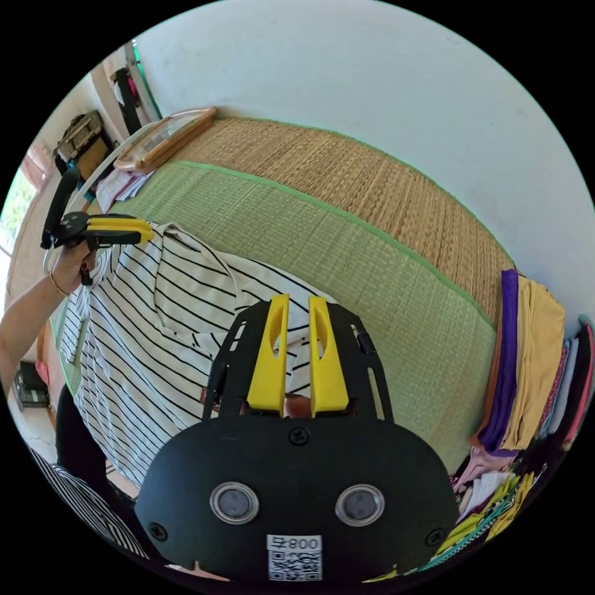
Please report the distance between the lens and the spot at [445, 385]. -> roughly 196 millimetres
how far away is the spot at [445, 385] from the spot at [301, 191] -> roughly 405 millimetres
Need to know if the spot at [323, 183] is further from the camera than the spot at [294, 276]. Return a boolean. -> true
Which one is deeper in the image, the spot at [301, 191] or the spot at [158, 280]? -> the spot at [301, 191]
What's the camera's distance to the spot at [435, 336]? -> roughly 217 millimetres
Quick one: depth of the spot at [397, 276]? -> roughly 237 millimetres
